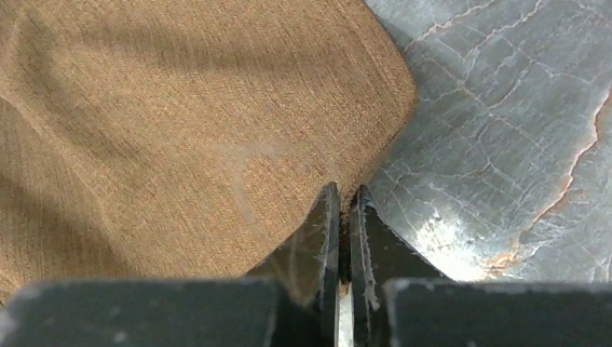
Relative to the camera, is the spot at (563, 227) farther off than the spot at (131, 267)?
No

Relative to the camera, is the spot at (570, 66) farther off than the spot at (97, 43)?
No

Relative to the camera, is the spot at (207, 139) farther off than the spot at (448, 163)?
Yes

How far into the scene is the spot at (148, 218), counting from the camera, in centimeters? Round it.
26 cm

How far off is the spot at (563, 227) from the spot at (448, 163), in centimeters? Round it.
5 cm

